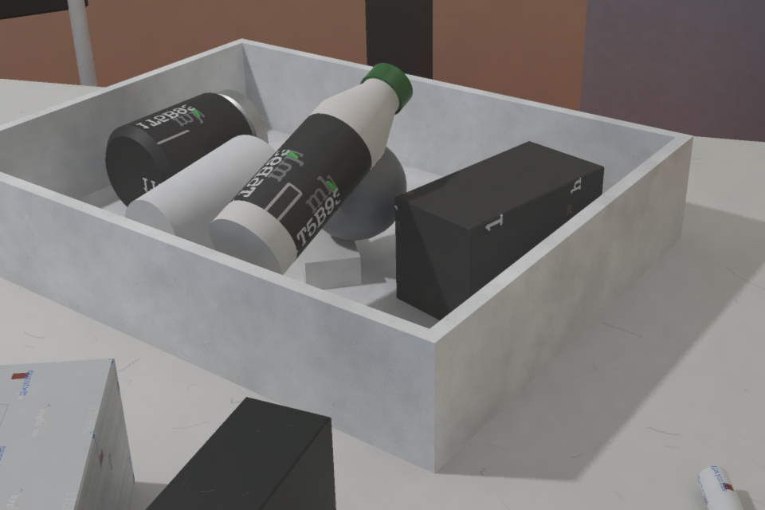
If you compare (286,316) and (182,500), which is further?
(286,316)

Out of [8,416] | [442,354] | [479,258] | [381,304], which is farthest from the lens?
[381,304]

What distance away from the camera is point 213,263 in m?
0.557

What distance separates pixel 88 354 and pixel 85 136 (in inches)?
9.02

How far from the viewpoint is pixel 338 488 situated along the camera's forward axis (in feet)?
1.670

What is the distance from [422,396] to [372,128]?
0.588 feet

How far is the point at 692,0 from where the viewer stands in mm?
1915

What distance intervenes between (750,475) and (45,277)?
42.5 centimetres

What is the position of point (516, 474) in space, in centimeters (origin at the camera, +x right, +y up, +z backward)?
(6.5, -10.6, -51.5)

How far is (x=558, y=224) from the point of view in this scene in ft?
2.116

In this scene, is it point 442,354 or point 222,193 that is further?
point 222,193

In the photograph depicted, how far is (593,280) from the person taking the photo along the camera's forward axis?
24.33 inches

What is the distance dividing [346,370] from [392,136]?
1.131ft

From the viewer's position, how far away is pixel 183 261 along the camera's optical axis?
57.2cm

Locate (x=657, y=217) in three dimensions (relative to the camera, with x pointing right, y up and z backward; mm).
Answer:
(174, 24, -678)

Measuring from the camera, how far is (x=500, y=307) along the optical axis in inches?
20.75

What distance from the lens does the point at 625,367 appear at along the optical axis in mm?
593
